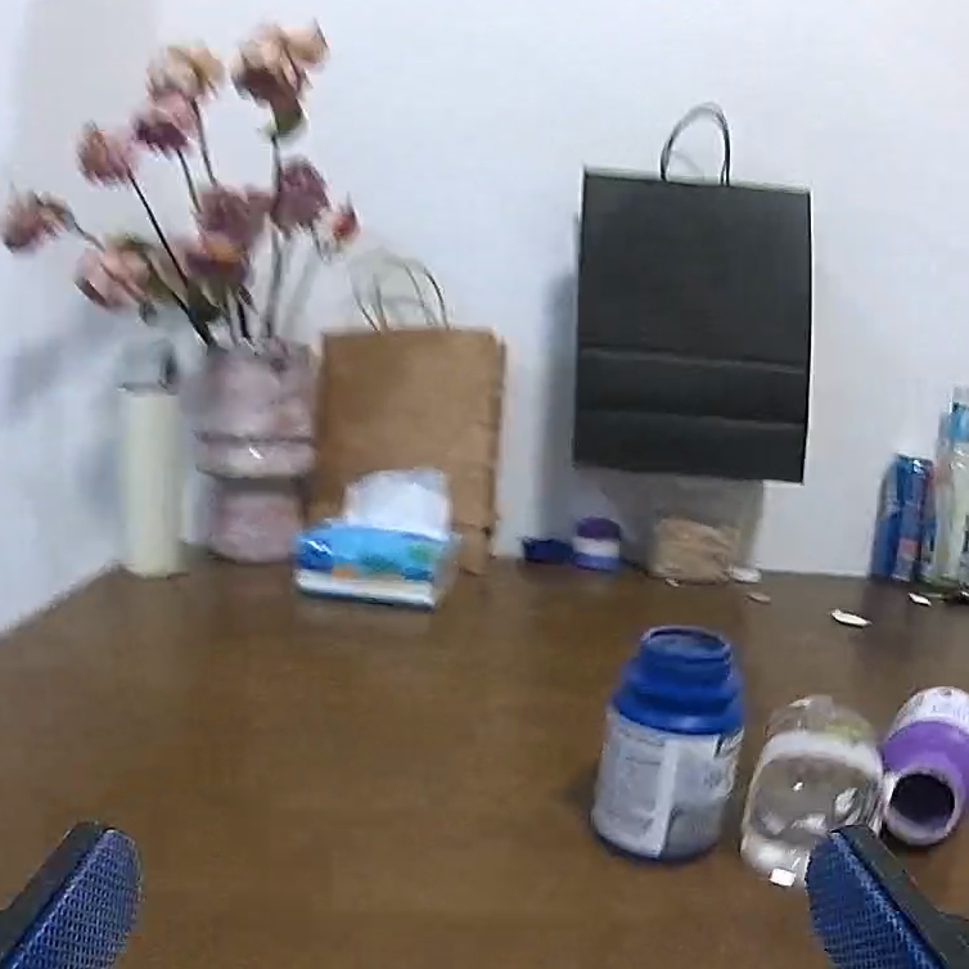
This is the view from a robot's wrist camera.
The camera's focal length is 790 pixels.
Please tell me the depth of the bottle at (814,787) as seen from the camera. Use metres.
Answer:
0.325 metres.
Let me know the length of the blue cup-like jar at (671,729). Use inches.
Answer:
4.2 inches.
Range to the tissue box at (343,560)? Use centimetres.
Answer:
72.2 centimetres.
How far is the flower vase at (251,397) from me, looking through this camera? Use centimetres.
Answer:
80.1 centimetres.
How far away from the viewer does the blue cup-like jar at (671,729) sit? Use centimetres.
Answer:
32.9 centimetres.
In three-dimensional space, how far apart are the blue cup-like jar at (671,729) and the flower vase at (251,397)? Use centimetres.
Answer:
62.9 centimetres.
